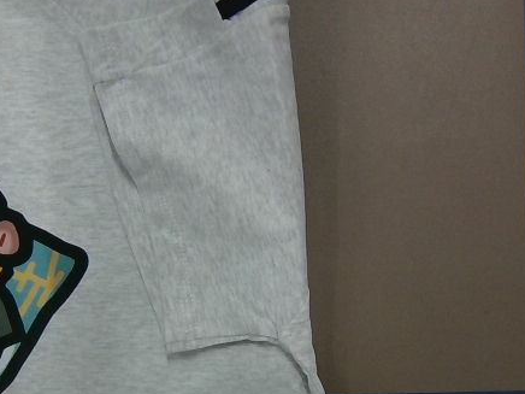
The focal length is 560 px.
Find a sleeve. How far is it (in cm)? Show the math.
Pixel: (194, 89)
Opposite edges: (116, 194), (301, 179)
Apparent size = sqrt((301 - 116)^2 + (194 - 179)^2) = 186 px
Real size ≈ 11.7 cm
Depth = focal length * real size / apparent size = 560 * 11.7 / 186 = 35.2 cm
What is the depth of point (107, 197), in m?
0.348
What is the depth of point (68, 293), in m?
0.348
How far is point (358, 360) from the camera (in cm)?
33.7
